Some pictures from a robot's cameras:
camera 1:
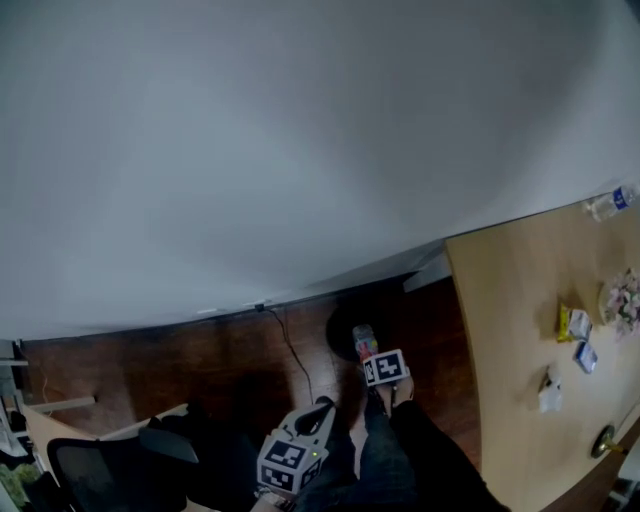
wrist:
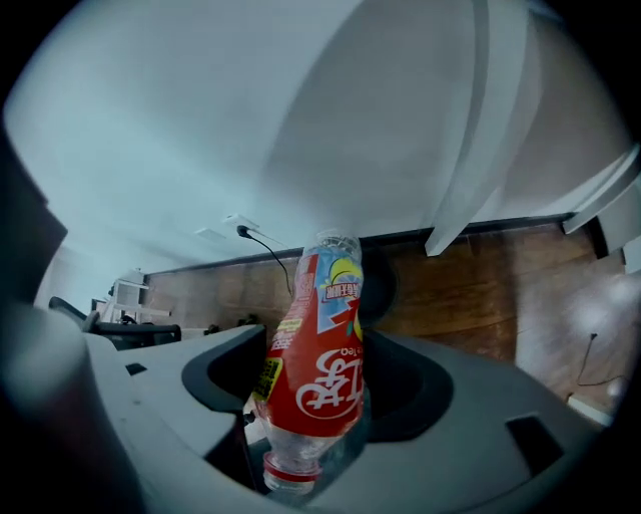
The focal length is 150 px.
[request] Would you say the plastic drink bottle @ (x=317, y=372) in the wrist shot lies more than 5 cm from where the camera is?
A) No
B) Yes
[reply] B
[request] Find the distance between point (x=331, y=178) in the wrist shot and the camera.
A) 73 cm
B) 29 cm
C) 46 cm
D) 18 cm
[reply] B
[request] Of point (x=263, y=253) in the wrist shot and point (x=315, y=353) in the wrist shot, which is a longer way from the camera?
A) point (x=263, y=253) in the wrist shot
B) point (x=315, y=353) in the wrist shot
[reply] A
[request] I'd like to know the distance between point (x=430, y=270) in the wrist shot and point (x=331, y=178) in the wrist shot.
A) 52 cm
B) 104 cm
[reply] A
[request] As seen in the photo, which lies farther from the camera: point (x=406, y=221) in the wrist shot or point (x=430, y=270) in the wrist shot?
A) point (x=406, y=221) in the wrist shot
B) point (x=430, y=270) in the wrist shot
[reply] B
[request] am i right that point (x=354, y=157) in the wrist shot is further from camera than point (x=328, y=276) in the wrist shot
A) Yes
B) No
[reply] A
